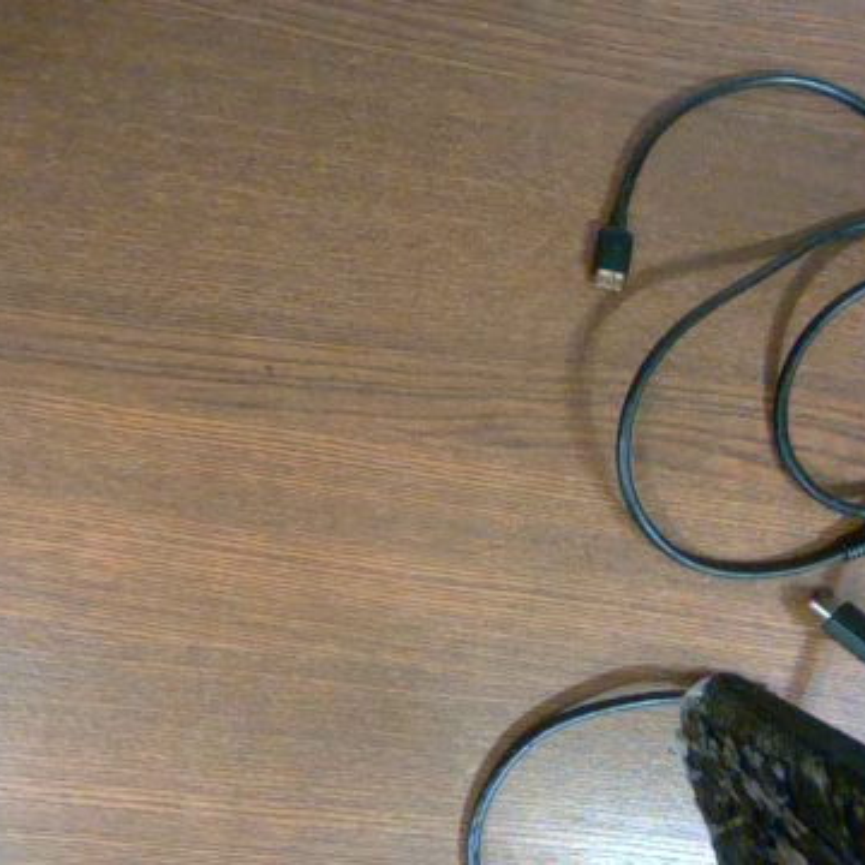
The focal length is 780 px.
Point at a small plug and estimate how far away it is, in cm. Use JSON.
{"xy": [613, 239], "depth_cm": 34.8}
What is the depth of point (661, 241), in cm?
35.5
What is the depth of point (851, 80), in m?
0.367
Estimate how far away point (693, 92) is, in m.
0.361
